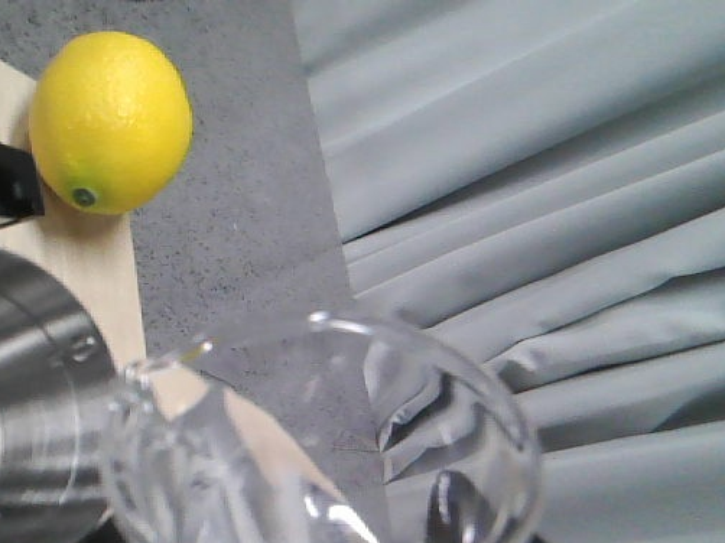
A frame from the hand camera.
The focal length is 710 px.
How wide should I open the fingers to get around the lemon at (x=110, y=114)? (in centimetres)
7.2 cm.

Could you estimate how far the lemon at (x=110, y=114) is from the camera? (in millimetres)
269 mm.

